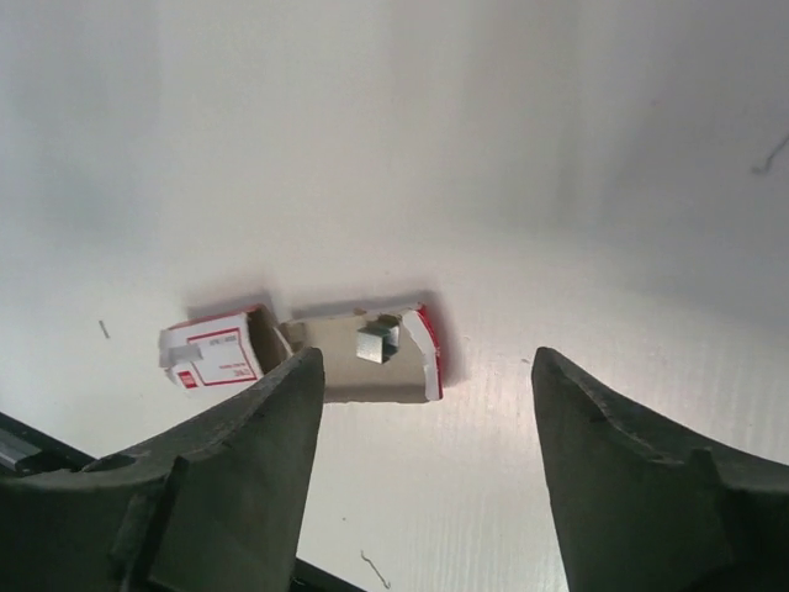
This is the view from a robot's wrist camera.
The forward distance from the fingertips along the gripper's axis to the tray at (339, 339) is 2.0 in.
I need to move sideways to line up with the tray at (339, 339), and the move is 1.5 in left.
